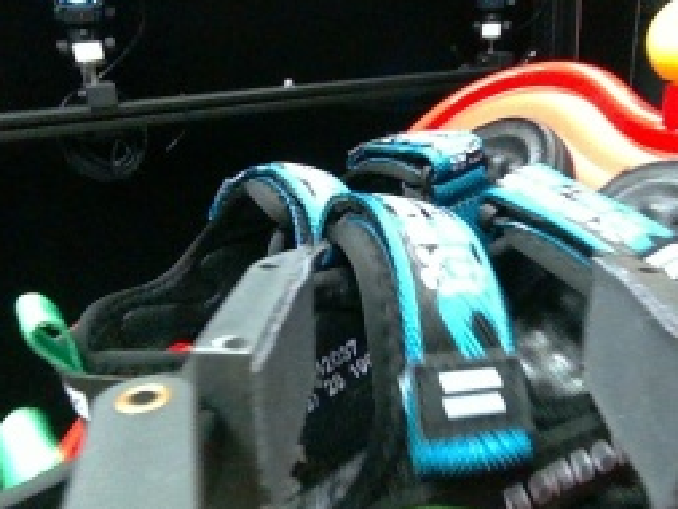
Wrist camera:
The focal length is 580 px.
### The spot at (x=239, y=17) — depth?
112.3 cm

### The spot at (x=95, y=207) — depth?
112.1 cm

### The spot at (x=218, y=73) — depth?
114.2 cm

### The blue strap @ (x=430, y=301) — depth?
10.4 cm

